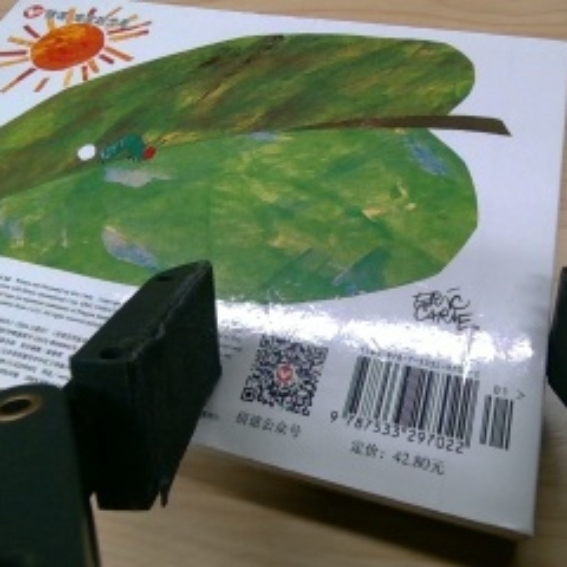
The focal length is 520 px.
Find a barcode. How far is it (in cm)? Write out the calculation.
Pixel: (409, 395)
Endpoints: (352, 382), (473, 412)
Size in the image = sqrt((473 - 352)^2 + (412 - 382)^2) = 125 px
Actual size ≈ 2.2 cm
Distance = focal length * actual size / size in the image = 520 * 2.2 / 125 = 9.2 cm
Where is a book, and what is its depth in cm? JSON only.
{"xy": [322, 154], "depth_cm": 12.6}
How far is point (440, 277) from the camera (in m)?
0.10
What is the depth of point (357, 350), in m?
0.10
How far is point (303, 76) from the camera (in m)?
0.15
